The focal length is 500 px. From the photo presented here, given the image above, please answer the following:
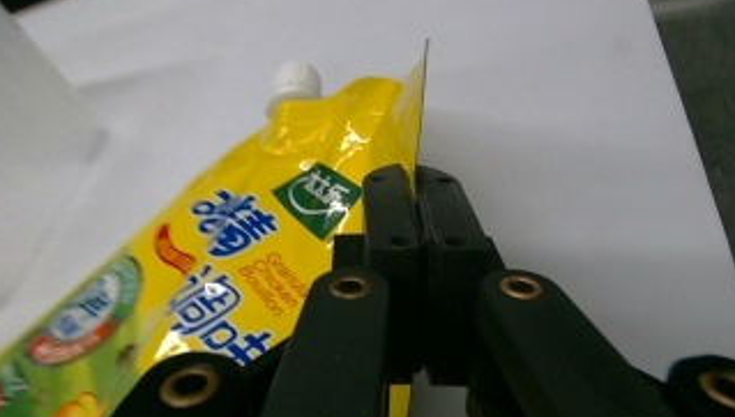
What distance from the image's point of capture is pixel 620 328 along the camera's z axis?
12.7cm

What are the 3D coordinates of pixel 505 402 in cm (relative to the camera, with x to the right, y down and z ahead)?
(1.9, 2.7, 7.1)

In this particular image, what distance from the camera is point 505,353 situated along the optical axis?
64mm

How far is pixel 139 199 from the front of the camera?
9.28 inches

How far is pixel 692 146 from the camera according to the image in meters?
0.15

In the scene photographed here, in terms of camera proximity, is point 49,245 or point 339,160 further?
point 49,245

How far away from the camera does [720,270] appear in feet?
0.41

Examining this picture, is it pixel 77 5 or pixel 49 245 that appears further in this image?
pixel 77 5

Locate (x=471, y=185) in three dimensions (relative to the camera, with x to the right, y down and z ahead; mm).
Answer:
(35, -8, 169)

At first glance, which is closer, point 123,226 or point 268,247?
point 268,247

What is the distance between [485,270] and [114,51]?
0.36 m

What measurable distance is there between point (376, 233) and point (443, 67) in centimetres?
14.3

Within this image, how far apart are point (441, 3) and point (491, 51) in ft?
0.17

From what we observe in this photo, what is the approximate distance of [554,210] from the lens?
0.500 feet

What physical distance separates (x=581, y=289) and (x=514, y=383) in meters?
0.08

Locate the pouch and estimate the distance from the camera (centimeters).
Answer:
(222,259), 15.7 centimeters

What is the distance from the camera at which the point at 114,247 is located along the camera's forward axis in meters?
0.22

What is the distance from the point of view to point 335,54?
9.69 inches
